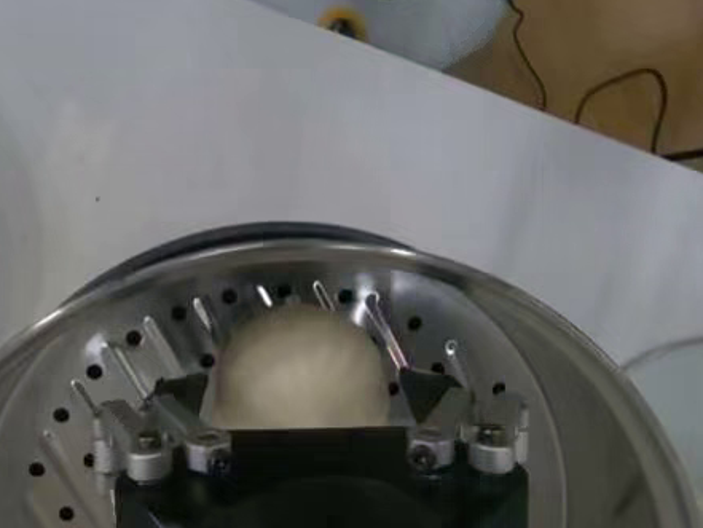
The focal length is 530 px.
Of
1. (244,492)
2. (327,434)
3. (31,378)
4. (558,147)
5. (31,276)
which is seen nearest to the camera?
(244,492)

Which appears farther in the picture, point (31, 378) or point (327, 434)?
point (31, 378)

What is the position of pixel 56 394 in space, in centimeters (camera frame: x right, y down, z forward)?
(-13.0, 5.8, 21.7)

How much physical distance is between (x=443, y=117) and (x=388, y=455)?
0.293m

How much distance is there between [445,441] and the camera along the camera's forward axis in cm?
15.3

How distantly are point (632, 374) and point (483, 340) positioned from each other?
0.798 feet

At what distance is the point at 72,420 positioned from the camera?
221 mm

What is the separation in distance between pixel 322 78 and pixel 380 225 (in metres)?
0.111

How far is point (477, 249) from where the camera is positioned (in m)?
0.409

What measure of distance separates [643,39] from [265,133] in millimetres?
971

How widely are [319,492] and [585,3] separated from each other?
3.690ft

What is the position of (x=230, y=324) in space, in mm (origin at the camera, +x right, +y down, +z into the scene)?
(-57, 28, 242)

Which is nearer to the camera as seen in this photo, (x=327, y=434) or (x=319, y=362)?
(x=327, y=434)

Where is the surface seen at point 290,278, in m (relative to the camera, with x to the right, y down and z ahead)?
(-0.030, 0.007, 0.255)

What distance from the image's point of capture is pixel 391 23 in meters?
0.819

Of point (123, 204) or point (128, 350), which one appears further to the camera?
point (123, 204)

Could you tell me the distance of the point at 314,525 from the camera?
11.8 centimetres

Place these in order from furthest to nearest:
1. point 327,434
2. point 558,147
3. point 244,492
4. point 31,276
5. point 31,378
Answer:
point 558,147
point 31,276
point 31,378
point 327,434
point 244,492

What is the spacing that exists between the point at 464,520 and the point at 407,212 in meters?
0.282

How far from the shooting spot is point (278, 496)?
12.7 centimetres

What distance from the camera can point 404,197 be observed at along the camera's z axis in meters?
0.392

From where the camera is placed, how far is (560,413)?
0.873 feet

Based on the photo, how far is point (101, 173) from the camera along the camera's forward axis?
346 millimetres
